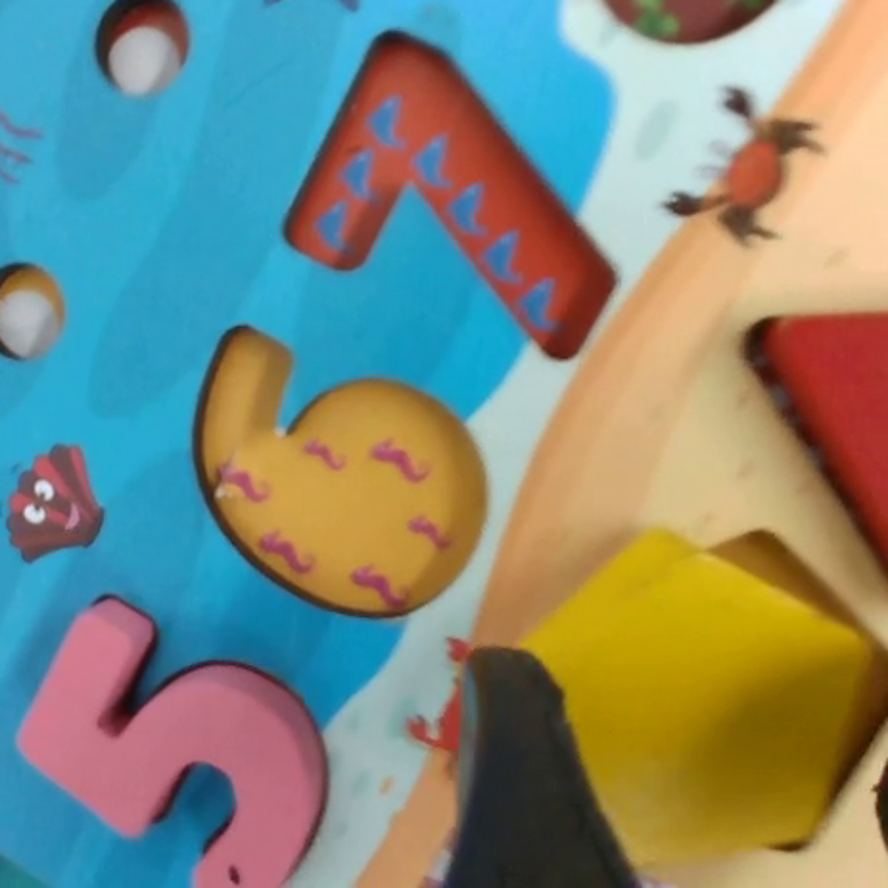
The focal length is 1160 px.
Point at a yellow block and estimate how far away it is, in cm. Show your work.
Position in the image: (716, 691)
Endpoints: (532, 632), (833, 795)
Size in the image = sqrt((833 - 532)^2 + (795 - 632)^2) = 342 px
Actual size ≈ 3.5 cm
Distance = focal length * actual size / size in the image = 1160 * 3.5 / 342 = 11.9 cm
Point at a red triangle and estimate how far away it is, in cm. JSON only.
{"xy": [825, 359], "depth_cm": 11.5}
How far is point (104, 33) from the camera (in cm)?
13.9
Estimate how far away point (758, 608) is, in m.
0.117
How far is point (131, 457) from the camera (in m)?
0.140
